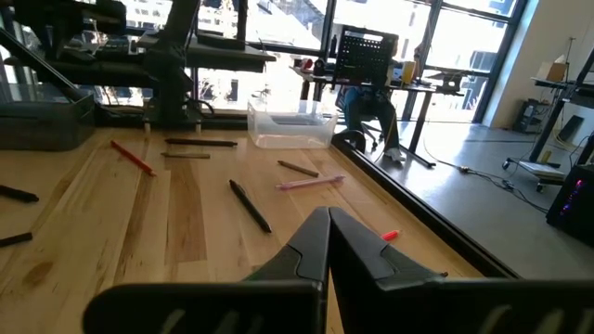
Checking alignment with the thin pink stick: does the arm go left or right? Tell me briefly. Left, that's it.
how far ahead of the gripper tips is the thin pink stick along its axis
Tell me briefly. I'd say 37.1 centimeters.
